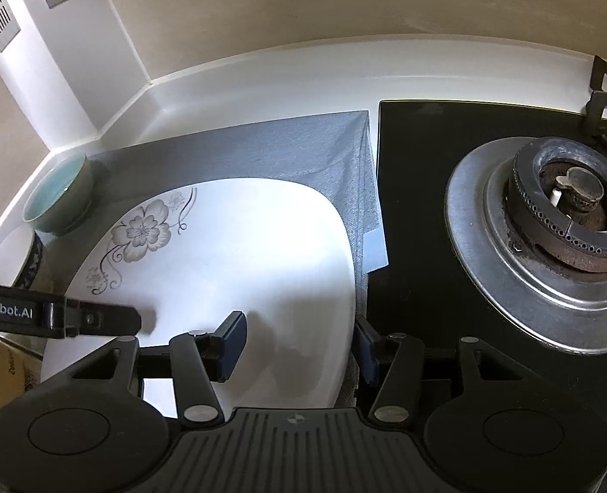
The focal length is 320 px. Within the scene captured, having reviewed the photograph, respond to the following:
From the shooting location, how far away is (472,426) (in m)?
0.05

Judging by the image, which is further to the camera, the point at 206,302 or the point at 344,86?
the point at 344,86

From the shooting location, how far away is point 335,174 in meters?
0.25

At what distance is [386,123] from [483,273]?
18.3 cm

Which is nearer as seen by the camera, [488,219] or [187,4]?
[488,219]

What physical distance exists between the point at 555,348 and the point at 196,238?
9.11 inches

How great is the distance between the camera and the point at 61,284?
0.27 metres

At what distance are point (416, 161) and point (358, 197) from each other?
0.239 ft

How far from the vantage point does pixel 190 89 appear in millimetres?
432

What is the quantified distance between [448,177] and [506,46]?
242 millimetres

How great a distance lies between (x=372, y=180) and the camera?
0.24 metres

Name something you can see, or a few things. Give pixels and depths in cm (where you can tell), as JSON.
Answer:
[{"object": "mat", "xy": [257, 149], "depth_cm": 31.1}, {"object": "plate", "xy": [236, 257]}, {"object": "vented white column", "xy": [19, 6]}, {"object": "steel burner", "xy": [560, 222], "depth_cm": 14.6}]

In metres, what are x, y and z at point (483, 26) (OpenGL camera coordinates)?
(0.224, 0.272, -0.283)

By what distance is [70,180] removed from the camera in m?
0.36

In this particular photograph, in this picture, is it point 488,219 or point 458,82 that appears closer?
point 488,219

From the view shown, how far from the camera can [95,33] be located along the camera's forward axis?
314 millimetres

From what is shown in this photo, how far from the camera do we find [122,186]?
0.34m

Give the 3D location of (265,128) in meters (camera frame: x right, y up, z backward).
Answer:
(-0.041, 0.127, -0.329)
